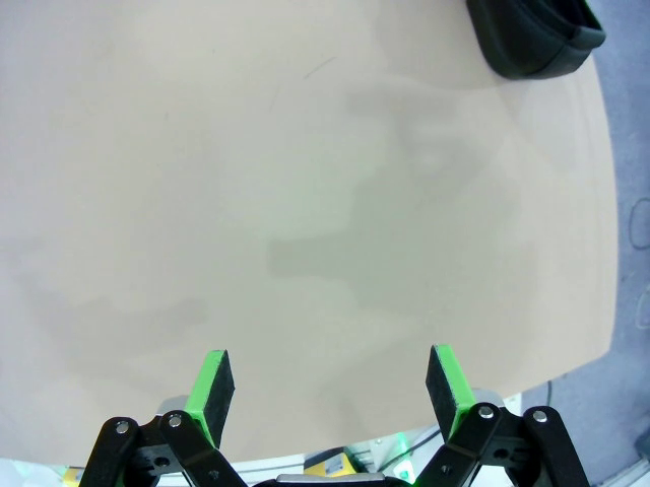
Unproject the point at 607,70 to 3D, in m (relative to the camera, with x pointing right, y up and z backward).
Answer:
(1.134, 0.726, -1.031)

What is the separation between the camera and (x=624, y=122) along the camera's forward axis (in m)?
1.081

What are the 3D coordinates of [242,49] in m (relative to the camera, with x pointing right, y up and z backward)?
(-0.062, 0.151, -0.242)

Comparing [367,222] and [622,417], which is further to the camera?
[622,417]

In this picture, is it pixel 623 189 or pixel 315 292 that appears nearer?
pixel 315 292

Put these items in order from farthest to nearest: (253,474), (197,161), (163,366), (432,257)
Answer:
(253,474)
(163,366)
(432,257)
(197,161)

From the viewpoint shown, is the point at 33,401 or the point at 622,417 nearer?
the point at 33,401

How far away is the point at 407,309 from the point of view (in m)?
0.297

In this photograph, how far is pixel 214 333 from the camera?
0.298 metres

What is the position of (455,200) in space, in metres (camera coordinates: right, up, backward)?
(0.102, 0.040, -0.275)

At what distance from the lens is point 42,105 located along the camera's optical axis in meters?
0.241

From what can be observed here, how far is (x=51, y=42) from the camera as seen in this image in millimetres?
226

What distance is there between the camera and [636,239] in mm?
1197

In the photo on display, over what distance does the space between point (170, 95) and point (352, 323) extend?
0.765 feet

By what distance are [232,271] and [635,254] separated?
171.4 cm

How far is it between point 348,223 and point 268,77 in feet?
0.412

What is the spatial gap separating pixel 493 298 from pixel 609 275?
14.6 cm

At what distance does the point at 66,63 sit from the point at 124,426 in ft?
1.022

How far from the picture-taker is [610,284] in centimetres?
30.0

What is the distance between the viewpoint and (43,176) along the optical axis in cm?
25.8

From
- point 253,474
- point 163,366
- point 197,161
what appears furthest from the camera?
point 253,474

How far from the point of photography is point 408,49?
9.63 inches

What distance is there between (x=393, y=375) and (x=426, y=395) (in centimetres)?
4.2
